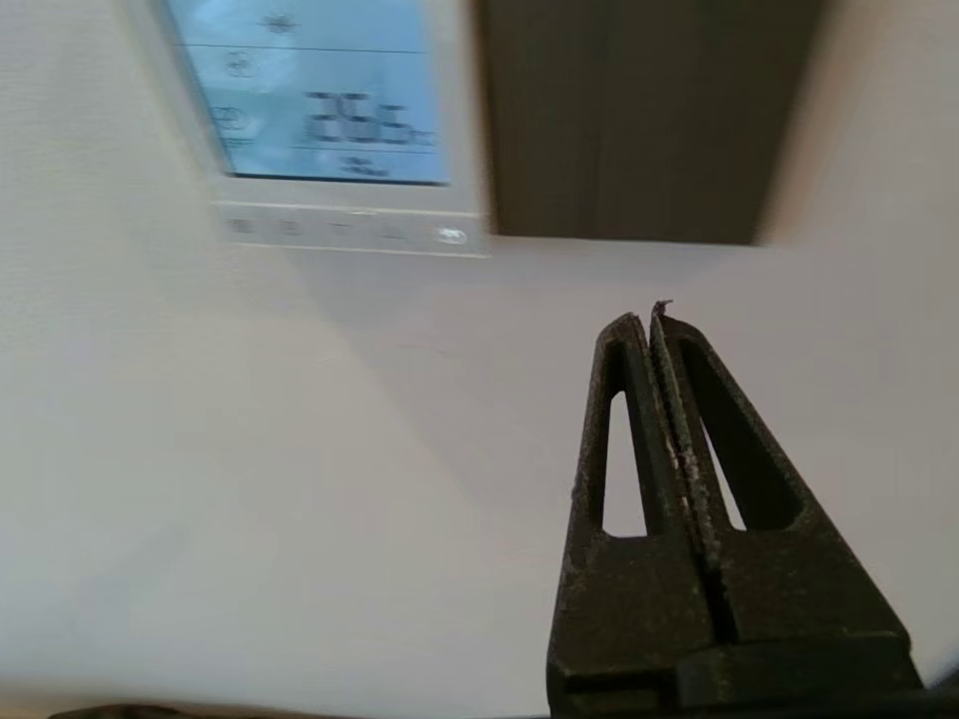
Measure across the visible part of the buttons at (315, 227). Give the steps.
True size ≈ 8.1 cm
Edge pixels: (220, 223), (481, 235)
Size in the image = √((481 - 220)² + (235 - 223)²) = 261 px
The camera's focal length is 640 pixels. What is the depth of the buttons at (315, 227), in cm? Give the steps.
Depth = focal length · true size / size in the image = 640 · 8.1 / 261 = 19.9 cm
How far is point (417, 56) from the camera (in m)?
0.159
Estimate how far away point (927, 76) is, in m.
0.168
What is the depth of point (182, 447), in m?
0.304
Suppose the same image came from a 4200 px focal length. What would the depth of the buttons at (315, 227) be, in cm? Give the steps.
Depth = focal length · true size / size in the image = 4200 · 8.1 / 261 = 130.3 cm
